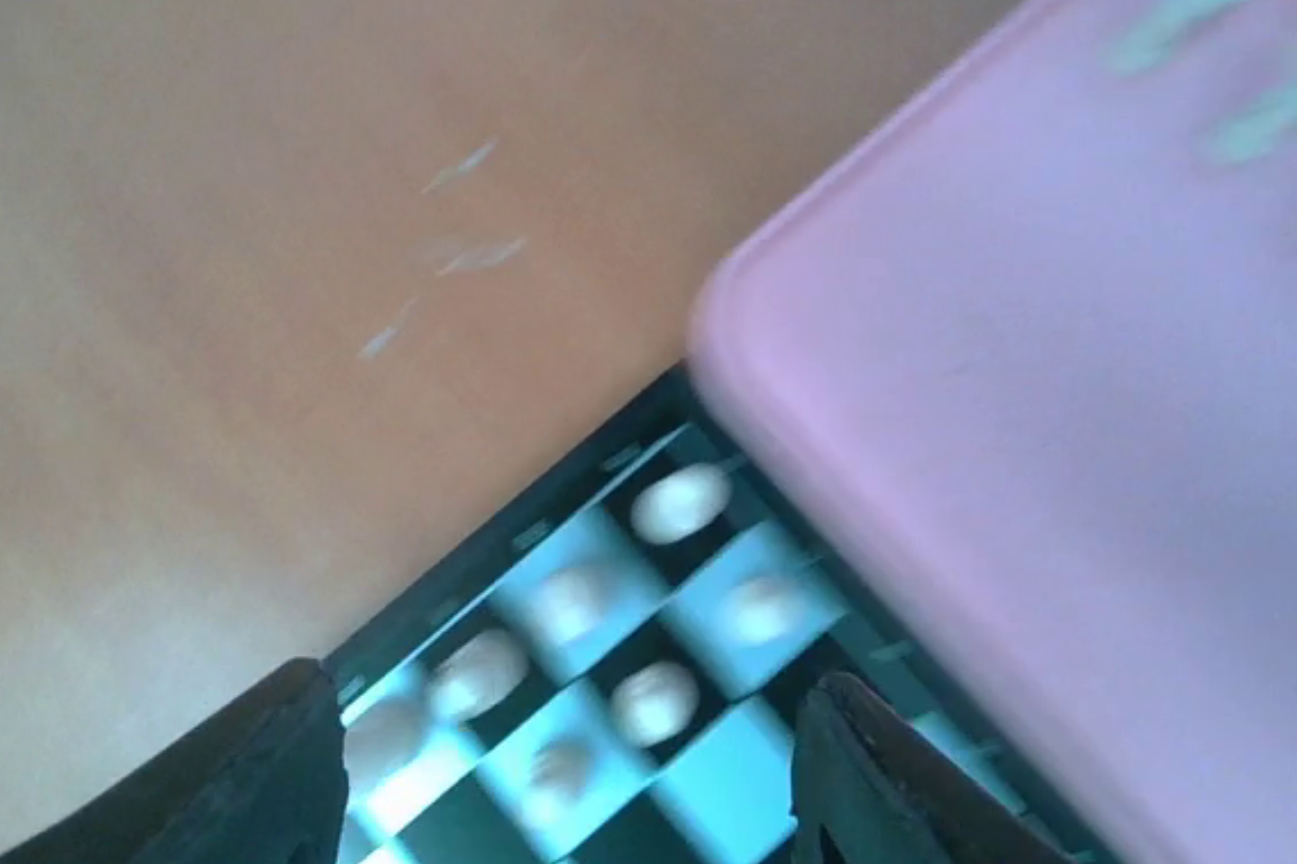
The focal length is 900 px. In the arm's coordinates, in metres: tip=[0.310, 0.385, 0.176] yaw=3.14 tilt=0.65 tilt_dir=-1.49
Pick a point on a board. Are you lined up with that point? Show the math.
Board: at (671, 858)
Spot straight below the gripper: (615, 640)
Gap right in the image ≈ 0.014 m
Gap up in the image ≈ -0.054 m
Image right, in the arm's axes = (cos(yaw), sin(yaw)) = (cos(3.14), sin(3.14)) = (-1.000, 0.002)
Image up, in the arm's axes = (-sin(yaw), cos(yaw)) = (-0.002, -1.000)
Move = gap right · image right + gap up · image up = 0.014 · (-1.000, 0.002) + (-0.054) · (-0.002, -1.000) = (-0.014, 0.054) m
Target = tip + move = (0.310, 0.385) + (-0.014, 0.054) = (0.296, 0.439) m
Distance to move = √((-0.014)² + 0.054²) = 0.056 m
Lined up (within 0.02 m)? 0.056 ≥ 0.02, so no
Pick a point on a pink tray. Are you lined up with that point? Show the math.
Pink tray: at (1006, 347)
Spot straight below the gripper: (615, 640)
Gap right in the image ≈ 0.112 m
Gap up in the image ≈ 0.082 m
Image right, in the arm's axes = (cos(yaw), sin(yaw)) = (cos(3.14), sin(3.14)) = (-1.000, 0.002)
Image up, in the arm's axes = (-sin(yaw), cos(yaw)) = (-0.002, -1.000)
Move = gap right · image right + gap up · image up = 0.112 · (-1.000, 0.002) + 0.082 · (-0.002, -1.000) = (-0.112, -0.082) m
Target = tip + move = (0.310, 0.385) + (-0.112, -0.082) = (0.198, 0.303) m
Distance to move = √((-0.112)² + (-0.082)²) = 0.139 m
Lined up (within 0.02 m)? 0.139 ≥ 0.02, so no
